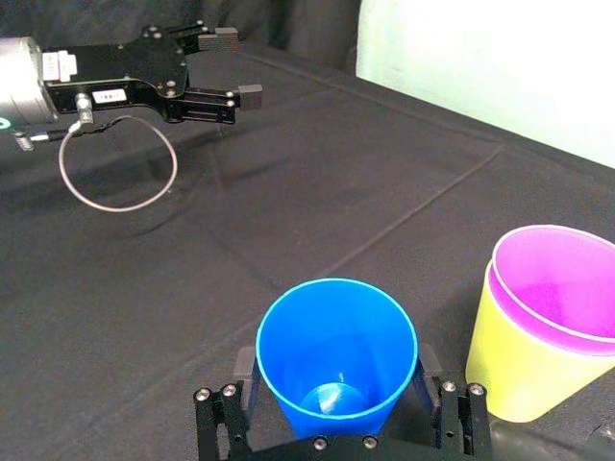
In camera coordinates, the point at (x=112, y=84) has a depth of 10.6 inches.
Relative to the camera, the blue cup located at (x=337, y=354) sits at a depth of 7.6 inches.
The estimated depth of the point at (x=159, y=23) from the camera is 26.1 inches.
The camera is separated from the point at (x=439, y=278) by 11.0 inches.
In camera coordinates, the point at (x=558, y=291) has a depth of 7.6 inches.
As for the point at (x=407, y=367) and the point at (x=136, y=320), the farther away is the point at (x=136, y=320).
